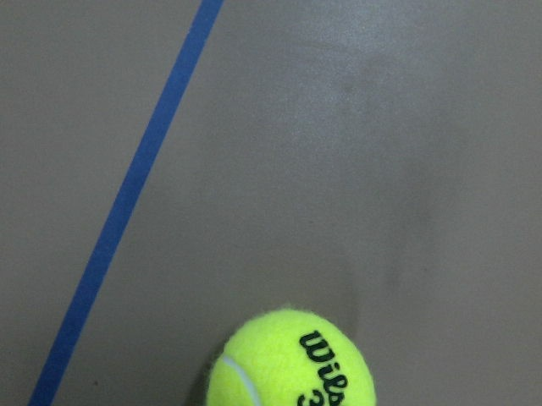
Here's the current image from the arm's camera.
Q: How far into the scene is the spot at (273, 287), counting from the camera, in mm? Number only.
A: 198
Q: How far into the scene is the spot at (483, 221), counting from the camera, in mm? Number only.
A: 209
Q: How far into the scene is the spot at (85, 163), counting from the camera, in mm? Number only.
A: 193
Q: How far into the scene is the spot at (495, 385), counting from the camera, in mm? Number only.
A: 206
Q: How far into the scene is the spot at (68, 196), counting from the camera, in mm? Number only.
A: 191
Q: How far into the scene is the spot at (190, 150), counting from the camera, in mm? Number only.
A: 197
